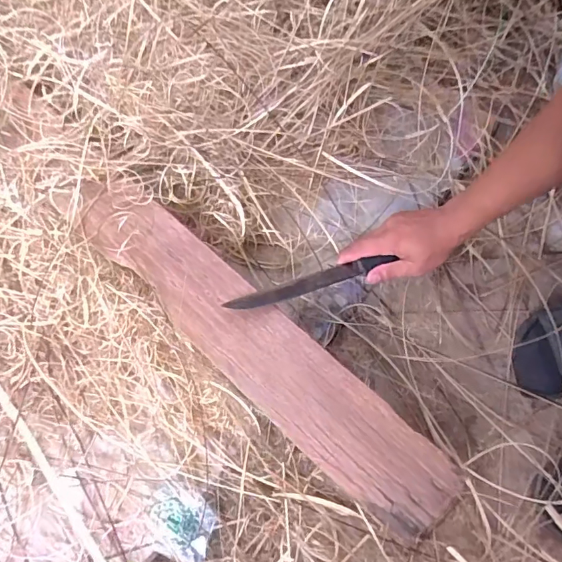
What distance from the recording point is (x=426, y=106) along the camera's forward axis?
0.689m

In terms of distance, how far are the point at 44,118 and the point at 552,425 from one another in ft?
2.712

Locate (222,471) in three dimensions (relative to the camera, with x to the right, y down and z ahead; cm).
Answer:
(-7.7, 25.2, 63.1)

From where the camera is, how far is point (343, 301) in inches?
26.42

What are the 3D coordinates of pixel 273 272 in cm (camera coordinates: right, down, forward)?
(-1.2, -1.4, 72.6)

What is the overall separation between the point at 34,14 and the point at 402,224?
731mm

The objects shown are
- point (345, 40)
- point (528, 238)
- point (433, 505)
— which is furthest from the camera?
point (528, 238)

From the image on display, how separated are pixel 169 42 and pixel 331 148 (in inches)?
10.51

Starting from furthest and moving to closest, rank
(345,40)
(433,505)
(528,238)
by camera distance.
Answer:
1. (528,238)
2. (345,40)
3. (433,505)

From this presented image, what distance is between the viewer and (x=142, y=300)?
68.1cm

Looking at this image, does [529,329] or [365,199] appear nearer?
[529,329]

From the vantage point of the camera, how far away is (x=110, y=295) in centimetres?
68.5

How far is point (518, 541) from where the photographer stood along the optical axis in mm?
564

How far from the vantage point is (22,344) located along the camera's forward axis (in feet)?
2.402

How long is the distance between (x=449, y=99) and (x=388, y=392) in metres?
0.423

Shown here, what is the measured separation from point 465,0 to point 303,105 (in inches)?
12.56

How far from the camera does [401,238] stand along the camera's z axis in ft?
1.965

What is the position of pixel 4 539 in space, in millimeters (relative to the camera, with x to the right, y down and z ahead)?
(-377, 353, 650)

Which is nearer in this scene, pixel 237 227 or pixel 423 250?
pixel 423 250

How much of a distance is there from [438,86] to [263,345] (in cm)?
46.9

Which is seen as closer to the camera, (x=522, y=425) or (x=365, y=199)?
(x=522, y=425)

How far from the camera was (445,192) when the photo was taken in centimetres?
67.8

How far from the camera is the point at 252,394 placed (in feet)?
1.864
